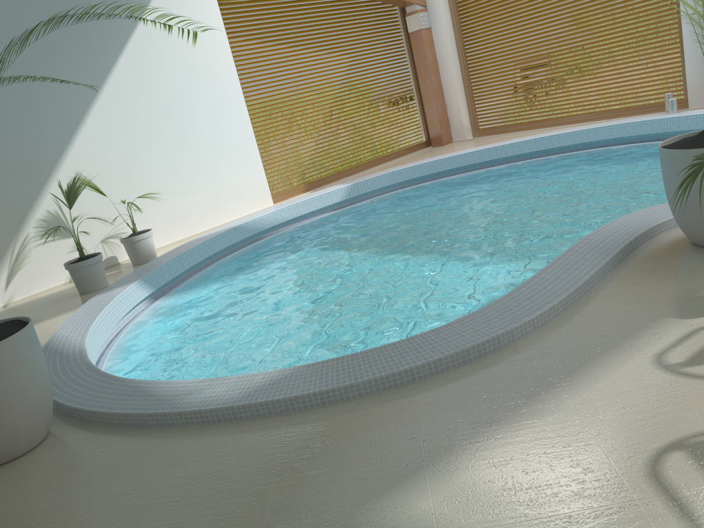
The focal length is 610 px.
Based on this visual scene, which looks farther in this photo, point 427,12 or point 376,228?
point 427,12

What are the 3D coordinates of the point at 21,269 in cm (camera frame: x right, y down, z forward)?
(-391, 7, 721)

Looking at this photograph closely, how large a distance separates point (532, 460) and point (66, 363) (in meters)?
3.40

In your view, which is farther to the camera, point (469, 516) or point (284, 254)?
point (284, 254)

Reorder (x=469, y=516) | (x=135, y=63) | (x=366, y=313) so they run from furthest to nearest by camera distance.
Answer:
1. (x=135, y=63)
2. (x=366, y=313)
3. (x=469, y=516)

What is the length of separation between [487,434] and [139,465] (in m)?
1.62

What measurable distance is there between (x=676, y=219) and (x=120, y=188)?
6573mm

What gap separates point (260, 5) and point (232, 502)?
358 inches

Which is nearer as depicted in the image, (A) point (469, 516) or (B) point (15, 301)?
(A) point (469, 516)

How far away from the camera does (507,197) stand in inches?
295

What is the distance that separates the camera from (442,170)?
9.80 meters

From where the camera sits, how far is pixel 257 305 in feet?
18.7

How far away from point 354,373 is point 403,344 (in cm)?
35

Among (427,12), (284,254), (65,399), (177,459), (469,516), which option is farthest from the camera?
(427,12)

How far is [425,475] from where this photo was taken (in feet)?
7.48

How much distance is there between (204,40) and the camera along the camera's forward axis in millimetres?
8690

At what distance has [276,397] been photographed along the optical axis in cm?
302

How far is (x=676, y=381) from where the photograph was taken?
2473 mm

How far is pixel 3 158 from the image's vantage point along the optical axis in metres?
7.03

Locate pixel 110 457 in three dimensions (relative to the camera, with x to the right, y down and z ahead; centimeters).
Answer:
(-119, 95, 300)

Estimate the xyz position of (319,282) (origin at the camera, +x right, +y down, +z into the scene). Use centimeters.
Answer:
(-32, 18, 592)

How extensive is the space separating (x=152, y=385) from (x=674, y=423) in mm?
2686

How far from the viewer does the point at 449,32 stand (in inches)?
447
